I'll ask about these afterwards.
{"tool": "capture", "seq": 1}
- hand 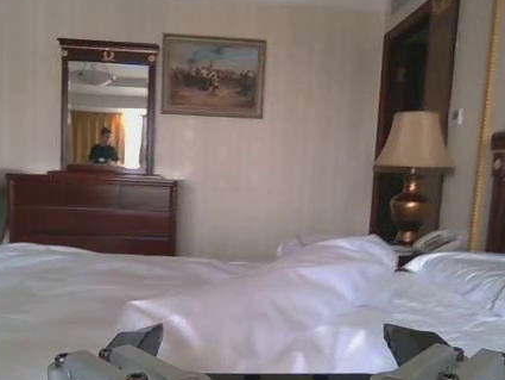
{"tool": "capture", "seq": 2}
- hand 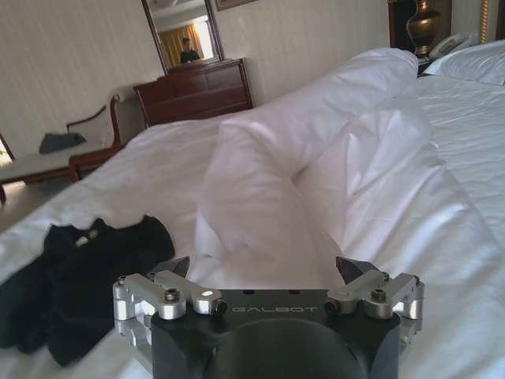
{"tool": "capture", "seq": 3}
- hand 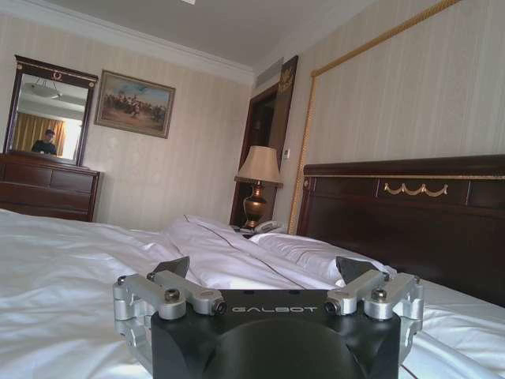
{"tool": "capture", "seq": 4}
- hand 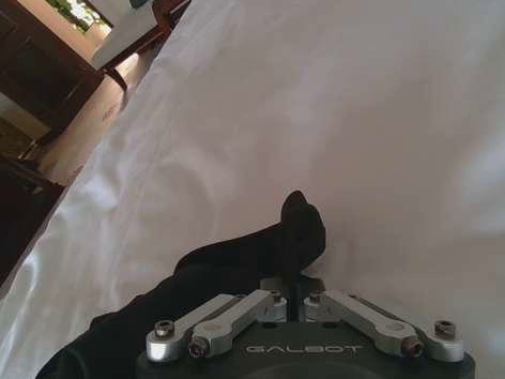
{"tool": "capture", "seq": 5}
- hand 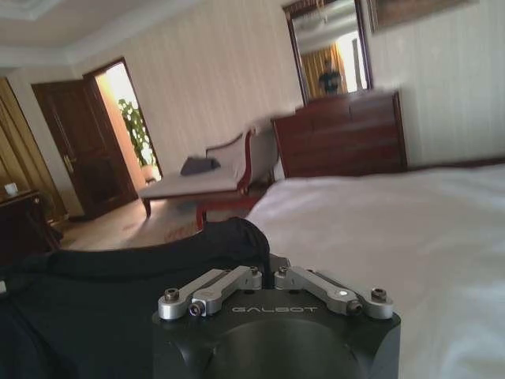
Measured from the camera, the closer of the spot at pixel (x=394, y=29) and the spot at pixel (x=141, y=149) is the spot at pixel (x=394, y=29).
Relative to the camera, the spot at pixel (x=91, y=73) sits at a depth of 4.56 m.
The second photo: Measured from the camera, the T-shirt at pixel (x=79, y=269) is 0.47 m away.
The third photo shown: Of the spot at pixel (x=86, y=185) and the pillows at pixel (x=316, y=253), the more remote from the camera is the spot at pixel (x=86, y=185).
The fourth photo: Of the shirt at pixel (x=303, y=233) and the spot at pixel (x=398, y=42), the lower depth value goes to the shirt at pixel (x=303, y=233).
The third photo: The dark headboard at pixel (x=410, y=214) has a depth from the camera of 1.45 m.
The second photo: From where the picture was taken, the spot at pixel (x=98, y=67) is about 3.58 m away.
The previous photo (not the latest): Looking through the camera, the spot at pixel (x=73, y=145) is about 3.88 m away.
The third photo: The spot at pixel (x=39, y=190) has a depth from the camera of 2.84 m.
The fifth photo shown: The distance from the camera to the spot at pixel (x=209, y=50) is 3.62 m.
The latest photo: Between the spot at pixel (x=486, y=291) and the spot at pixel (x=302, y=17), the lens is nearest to the spot at pixel (x=486, y=291).
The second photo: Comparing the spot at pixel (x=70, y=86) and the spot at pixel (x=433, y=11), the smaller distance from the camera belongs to the spot at pixel (x=433, y=11).
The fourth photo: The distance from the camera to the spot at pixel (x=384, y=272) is 0.20 m.
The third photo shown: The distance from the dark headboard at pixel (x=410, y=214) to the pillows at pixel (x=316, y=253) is 0.48 m.
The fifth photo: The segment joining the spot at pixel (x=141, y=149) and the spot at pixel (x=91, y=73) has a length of 1.31 m.
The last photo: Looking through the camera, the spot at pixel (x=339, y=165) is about 2.93 m away.
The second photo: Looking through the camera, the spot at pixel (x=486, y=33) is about 1.84 m away.
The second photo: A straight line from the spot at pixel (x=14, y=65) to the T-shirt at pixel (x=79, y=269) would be 4.33 m long.
